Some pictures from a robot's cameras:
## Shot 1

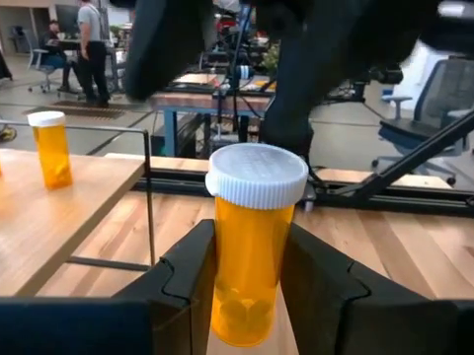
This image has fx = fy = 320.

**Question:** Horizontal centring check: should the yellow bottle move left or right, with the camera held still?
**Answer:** Right

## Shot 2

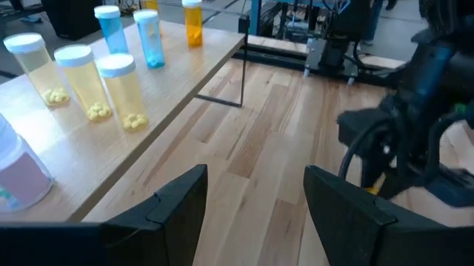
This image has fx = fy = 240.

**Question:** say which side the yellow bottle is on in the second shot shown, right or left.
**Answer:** Left

